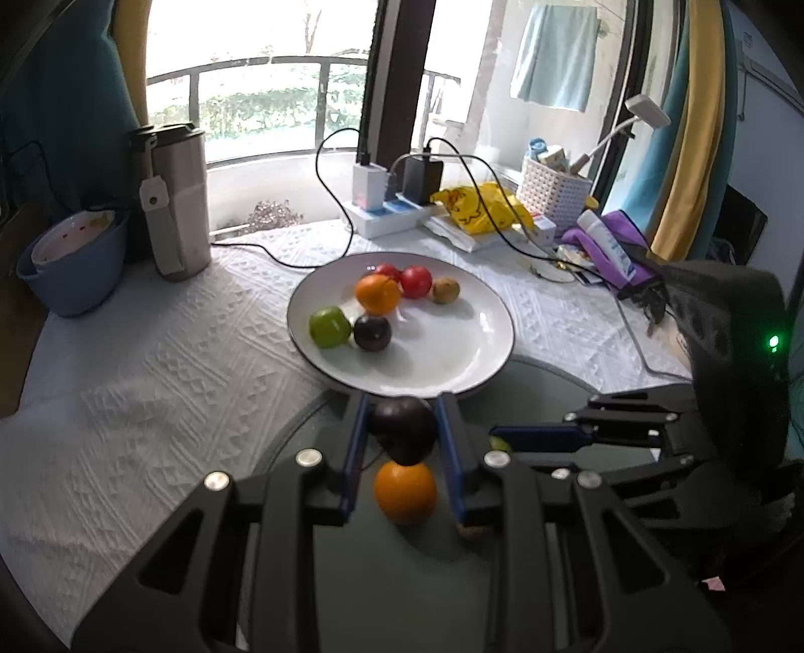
Input: What would you say the width of the green fruit seen at (329, 327) is? Give it in inches. Roughly is fine. Spell it out.
Output: one inch
Input: For this photo, is the grey round mat seen at (402, 577) or the steel tumbler seen at (173, 201) closer to the camera?
Output: the grey round mat
Input: Estimate the camera's range to the green fruit seen at (329, 327). Give it in inches. Roughly is fine. Spell it out.
Output: eight inches
Input: In terms of distance to the camera, which is greater: the orange seen at (406, 491) or the yellow bag seen at (476, 205)?
Output: the yellow bag
Input: Tell me which of the dark purple plum seen at (404, 428) and the white basket seen at (553, 190) sits nearer to the lens.
Output: the dark purple plum
